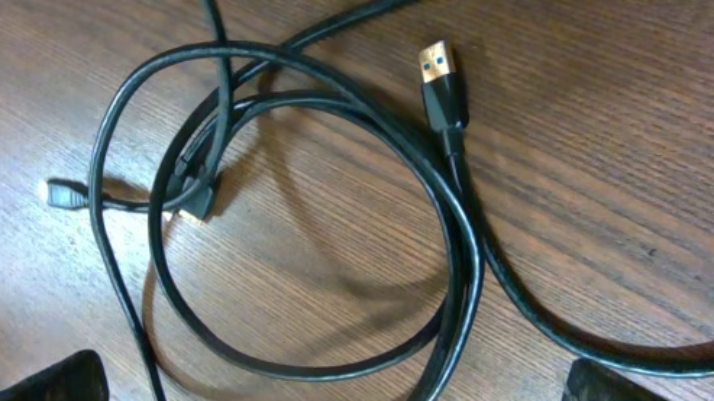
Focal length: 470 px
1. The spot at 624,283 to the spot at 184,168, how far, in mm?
189
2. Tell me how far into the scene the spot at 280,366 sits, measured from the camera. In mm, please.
217
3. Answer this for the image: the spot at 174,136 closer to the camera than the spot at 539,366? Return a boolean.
false
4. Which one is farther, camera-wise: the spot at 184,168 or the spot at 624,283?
spot at 184,168
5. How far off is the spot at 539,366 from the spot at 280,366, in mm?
112
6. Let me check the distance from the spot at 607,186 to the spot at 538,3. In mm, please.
67
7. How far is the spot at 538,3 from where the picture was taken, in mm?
164
